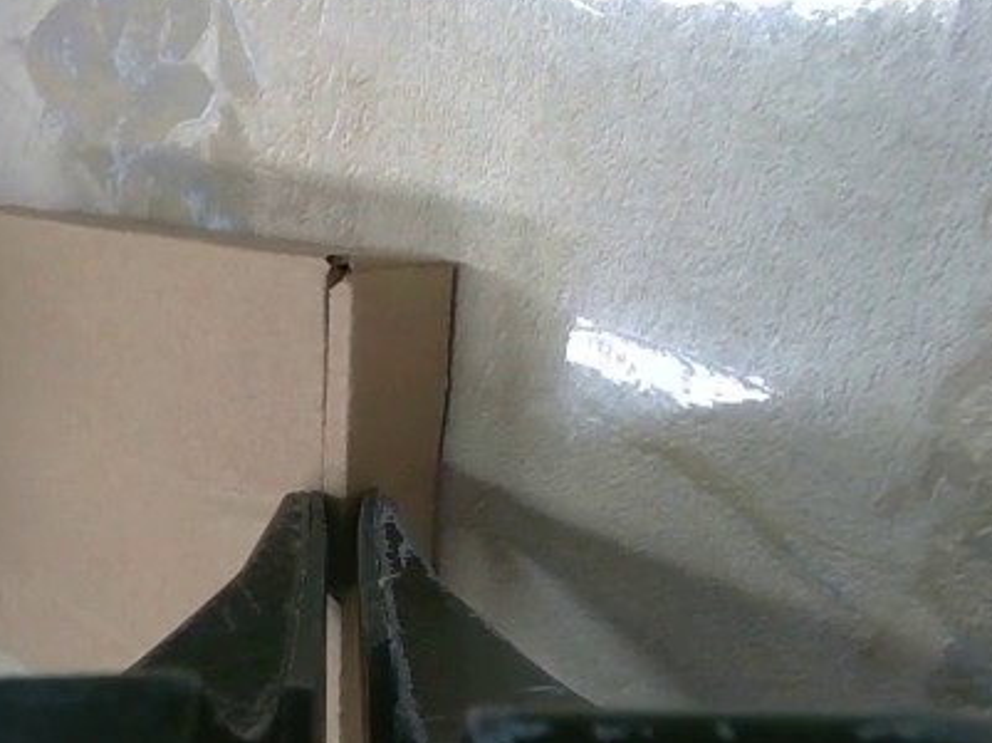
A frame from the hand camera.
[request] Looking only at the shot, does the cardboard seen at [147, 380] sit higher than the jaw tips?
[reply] Yes.
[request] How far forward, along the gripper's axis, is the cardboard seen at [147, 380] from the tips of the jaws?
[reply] The remaining forward travel before the fingers are even with the cardboard seen at [147, 380] is 2.9 cm.
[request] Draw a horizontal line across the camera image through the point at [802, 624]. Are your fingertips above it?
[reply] Yes.
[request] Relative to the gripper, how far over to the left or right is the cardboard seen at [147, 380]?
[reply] I need to move sideways to line up with the cardboard seen at [147, 380], and the move is 3.5 cm left.
